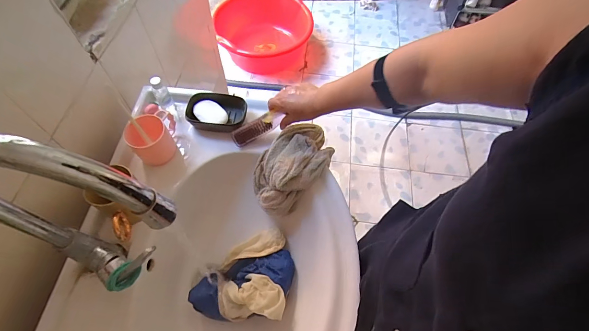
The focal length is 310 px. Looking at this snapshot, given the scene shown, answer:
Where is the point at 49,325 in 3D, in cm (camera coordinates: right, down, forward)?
(-38.4, 25.0, 48.6)

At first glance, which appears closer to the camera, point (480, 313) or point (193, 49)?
point (480, 313)

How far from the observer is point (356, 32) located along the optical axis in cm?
217.9

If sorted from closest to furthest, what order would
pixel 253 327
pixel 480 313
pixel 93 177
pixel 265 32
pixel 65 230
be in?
pixel 480 313, pixel 93 177, pixel 65 230, pixel 253 327, pixel 265 32

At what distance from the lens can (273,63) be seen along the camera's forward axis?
1.899 metres

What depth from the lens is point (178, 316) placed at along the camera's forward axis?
61.1 cm

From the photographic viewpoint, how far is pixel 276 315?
0.551m

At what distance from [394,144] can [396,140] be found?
0.031 metres

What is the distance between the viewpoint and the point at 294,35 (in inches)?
79.92

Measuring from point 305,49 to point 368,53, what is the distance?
464 mm

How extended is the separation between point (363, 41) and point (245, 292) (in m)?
2.010

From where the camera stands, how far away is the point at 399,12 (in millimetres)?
2297

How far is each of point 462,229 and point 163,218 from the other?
255 mm

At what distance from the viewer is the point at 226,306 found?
0.592 meters

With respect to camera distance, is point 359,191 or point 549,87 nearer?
point 549,87

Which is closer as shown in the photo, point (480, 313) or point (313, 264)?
point (480, 313)

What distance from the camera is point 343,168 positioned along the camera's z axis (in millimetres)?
1567

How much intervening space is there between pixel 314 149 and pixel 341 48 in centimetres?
163.3

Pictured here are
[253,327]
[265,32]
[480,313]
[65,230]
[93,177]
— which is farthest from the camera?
[265,32]

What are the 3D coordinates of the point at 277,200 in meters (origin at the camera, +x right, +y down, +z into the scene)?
(-0.033, 0.071, 0.629)

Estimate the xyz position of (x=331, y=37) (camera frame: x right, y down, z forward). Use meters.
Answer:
(0.251, -0.875, 2.126)

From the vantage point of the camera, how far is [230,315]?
0.590 meters

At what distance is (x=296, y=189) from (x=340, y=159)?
3.285 feet
